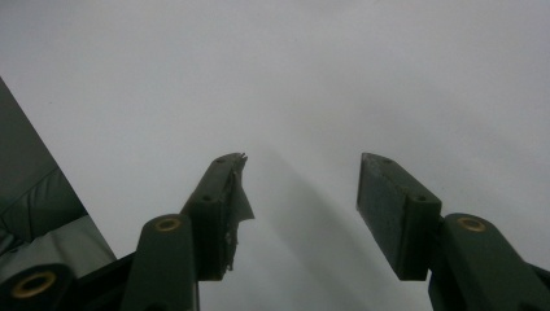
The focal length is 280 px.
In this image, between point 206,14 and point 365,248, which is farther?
point 206,14

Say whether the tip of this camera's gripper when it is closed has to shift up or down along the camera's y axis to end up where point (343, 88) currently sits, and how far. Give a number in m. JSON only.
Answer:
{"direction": "up", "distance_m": 0.045}

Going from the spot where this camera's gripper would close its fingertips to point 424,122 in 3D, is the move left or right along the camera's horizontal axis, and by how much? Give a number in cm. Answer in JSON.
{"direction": "right", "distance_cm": 7.3}

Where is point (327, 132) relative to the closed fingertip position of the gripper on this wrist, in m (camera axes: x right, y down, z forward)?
(0.020, -0.019, 0.041)

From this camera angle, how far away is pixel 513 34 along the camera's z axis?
0.171 meters

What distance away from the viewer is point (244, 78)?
0.546 ft

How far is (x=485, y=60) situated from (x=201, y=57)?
0.169 m

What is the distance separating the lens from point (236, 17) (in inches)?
7.06

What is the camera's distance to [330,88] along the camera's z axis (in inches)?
6.40

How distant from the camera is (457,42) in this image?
0.170 m

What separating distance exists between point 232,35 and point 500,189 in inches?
6.68

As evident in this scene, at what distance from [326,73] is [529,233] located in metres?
0.128

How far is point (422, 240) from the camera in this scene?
0.073 metres

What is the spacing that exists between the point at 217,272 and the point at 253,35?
0.148 metres

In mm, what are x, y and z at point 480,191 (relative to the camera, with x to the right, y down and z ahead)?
(103, 18, 139)

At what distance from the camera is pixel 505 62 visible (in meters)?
0.164

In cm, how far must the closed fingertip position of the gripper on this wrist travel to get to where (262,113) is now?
5.8

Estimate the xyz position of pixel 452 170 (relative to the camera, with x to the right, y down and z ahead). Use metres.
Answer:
(0.091, 0.008, 0.143)

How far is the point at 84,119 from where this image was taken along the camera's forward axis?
162 mm

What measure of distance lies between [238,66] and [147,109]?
58mm

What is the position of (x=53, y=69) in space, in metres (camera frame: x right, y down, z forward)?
(-0.136, -0.053, 0.172)

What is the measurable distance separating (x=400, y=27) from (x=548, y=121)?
0.311 ft

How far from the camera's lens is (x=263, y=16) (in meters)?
0.179
